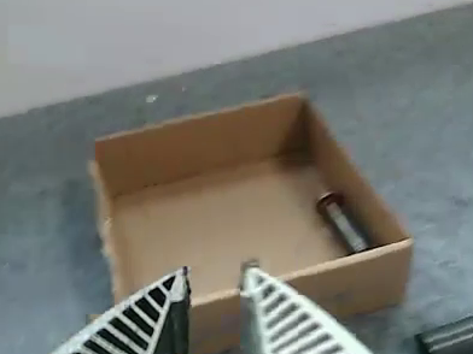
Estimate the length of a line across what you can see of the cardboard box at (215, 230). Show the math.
True span: about 15.5 cm
Endpoints: (107, 257), (374, 193)
Span in pixels = sqrt((374 - 107)^2 + (257 - 193)^2) = 275 px
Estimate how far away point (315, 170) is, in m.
0.394
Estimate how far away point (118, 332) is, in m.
0.107
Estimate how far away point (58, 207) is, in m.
0.397
